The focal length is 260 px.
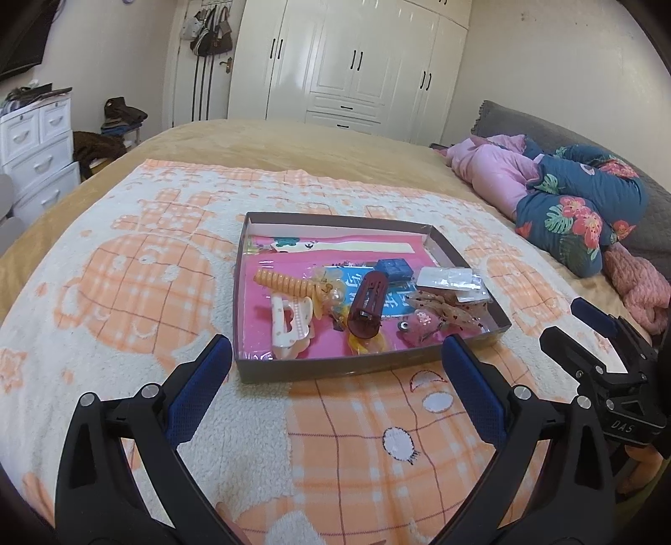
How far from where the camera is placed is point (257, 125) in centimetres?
120.6

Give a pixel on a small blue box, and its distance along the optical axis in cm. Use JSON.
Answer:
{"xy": [394, 268], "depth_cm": 31.6}

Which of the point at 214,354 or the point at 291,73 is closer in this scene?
the point at 214,354

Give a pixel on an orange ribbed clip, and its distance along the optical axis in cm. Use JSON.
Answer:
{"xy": [284, 283], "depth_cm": 23.8}

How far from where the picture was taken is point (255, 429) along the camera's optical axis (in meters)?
0.157

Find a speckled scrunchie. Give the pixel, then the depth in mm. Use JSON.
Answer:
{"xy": [445, 308], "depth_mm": 274}

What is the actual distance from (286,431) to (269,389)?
0.130 ft

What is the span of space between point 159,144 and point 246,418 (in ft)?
3.279

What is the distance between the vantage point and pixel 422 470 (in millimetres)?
147

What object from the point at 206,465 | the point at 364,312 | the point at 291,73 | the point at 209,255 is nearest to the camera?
the point at 206,465

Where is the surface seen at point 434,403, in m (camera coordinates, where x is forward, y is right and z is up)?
(0.203, 0.092, -0.126)

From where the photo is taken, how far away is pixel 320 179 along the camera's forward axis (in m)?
0.569

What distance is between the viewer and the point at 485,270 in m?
0.407

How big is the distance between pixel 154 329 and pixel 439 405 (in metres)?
0.280

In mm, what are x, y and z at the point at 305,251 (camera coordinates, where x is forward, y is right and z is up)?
(350, -39, 21)

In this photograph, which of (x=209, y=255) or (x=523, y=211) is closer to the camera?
(x=209, y=255)

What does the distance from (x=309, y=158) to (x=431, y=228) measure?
0.501 meters

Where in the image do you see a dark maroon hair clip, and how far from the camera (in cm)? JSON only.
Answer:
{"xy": [368, 309], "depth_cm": 24.4}

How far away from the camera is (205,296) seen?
25.1 cm

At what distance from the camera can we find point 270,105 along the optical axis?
214.8cm

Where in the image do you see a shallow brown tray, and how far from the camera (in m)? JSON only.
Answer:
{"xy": [470, 268], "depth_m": 0.306}

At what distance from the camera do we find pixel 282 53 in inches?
71.58
